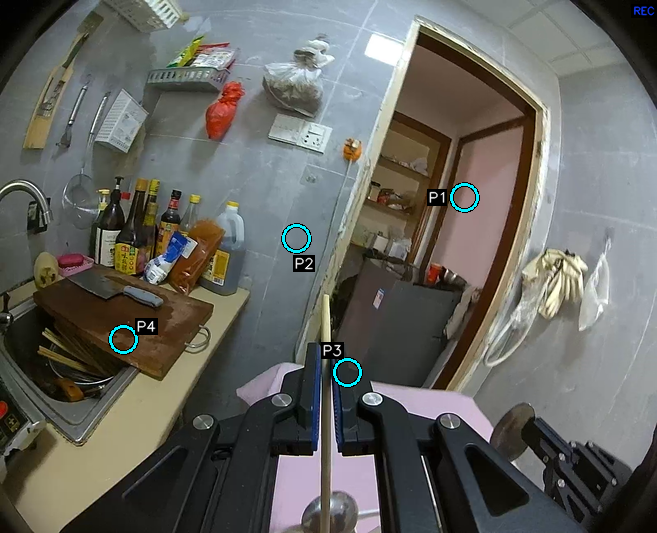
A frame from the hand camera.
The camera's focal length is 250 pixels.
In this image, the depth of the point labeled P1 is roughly 1544 mm.
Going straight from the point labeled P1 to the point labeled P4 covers 1957 mm.
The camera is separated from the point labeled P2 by 731 mm.
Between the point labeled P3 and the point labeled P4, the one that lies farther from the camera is the point labeled P4.
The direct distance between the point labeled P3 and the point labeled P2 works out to 661 mm.
